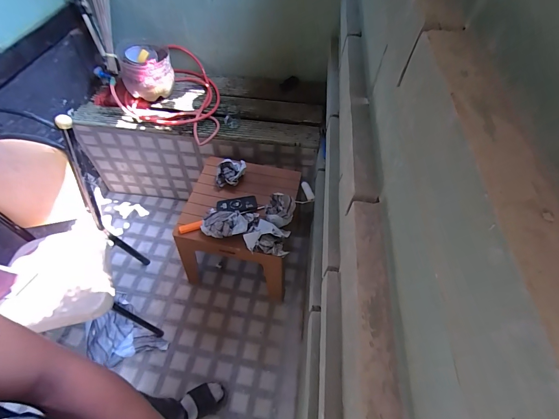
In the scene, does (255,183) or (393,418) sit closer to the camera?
(393,418)

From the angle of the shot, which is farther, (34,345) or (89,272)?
(89,272)

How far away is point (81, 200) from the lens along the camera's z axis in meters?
1.07

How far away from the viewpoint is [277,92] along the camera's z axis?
1.61 meters

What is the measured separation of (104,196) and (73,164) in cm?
89.1

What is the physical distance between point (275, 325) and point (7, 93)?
56.75 inches

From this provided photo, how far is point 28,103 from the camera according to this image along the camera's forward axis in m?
1.20

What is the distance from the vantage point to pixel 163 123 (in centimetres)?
138.5

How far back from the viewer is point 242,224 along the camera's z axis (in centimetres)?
117.8

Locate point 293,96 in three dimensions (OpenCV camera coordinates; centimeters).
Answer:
(7.4, -60.6, 163.0)

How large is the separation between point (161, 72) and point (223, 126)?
0.37 m

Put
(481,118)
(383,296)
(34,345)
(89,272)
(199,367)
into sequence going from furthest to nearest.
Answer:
(199,367) → (89,272) → (383,296) → (34,345) → (481,118)

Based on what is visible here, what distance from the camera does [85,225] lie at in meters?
1.14

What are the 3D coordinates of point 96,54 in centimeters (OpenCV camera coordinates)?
(-86.9, -73.9, 144.7)

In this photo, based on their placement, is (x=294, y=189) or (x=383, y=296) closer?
(x=383, y=296)

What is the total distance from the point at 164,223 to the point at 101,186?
1.359 feet

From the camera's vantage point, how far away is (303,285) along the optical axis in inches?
63.11

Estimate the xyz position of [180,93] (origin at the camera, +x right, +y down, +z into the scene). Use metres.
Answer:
(-0.509, -0.599, 1.569)

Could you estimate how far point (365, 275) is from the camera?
443 millimetres

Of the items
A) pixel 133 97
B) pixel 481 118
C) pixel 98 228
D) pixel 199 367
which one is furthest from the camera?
pixel 133 97

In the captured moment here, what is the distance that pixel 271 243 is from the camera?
113.8 cm

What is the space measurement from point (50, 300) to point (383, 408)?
3.470 ft

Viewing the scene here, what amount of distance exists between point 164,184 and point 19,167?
32.76 inches
